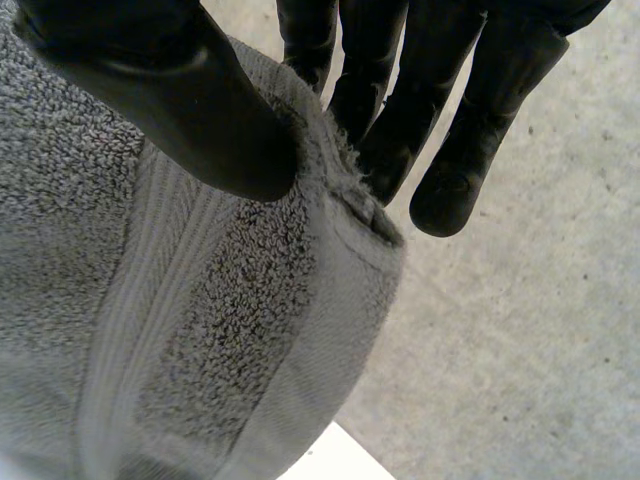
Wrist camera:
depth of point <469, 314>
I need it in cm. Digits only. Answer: 65.4
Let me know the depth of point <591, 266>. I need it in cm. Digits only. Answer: 60.9
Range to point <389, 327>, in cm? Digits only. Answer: 68.8
